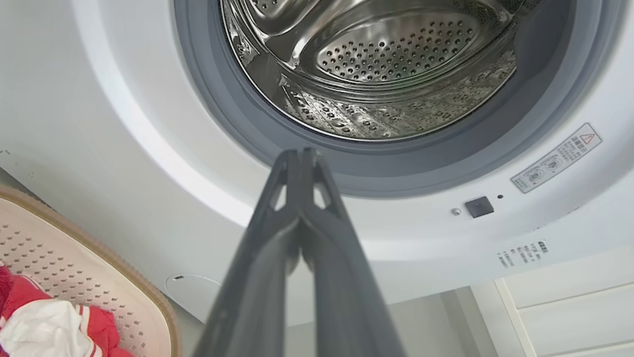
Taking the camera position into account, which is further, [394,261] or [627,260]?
[627,260]

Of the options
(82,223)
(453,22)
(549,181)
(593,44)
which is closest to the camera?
(593,44)

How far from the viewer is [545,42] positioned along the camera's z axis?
12.29 inches

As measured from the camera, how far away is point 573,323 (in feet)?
6.680

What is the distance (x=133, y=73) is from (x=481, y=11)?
56.2cm

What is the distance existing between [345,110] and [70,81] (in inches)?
18.69

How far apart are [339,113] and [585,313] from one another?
201.5cm

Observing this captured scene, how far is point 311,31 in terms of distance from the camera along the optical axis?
68.1cm

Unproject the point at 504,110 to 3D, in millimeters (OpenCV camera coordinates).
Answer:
(176, -64, 356)

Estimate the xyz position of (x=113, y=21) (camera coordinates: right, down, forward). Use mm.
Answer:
(-180, -138, 317)

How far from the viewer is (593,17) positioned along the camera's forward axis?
0.262 metres

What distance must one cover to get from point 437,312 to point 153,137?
1379 millimetres

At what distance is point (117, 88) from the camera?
0.353m

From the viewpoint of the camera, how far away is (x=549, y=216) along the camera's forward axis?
0.372m

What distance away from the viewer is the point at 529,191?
37.5 cm

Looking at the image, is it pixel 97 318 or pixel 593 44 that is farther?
pixel 97 318

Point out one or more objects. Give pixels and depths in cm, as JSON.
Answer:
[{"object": "basket", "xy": [71, 241], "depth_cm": 38.5}]

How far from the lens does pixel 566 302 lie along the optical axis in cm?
203.0
